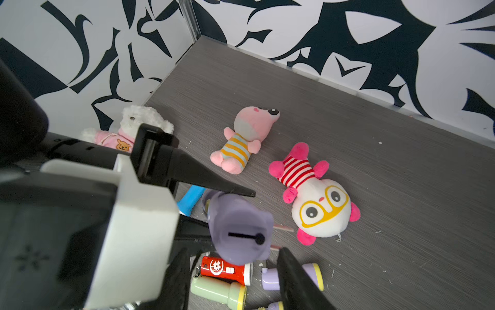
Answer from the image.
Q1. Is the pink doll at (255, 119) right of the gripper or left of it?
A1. right

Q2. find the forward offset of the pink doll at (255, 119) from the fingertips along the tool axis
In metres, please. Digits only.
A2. 0.361

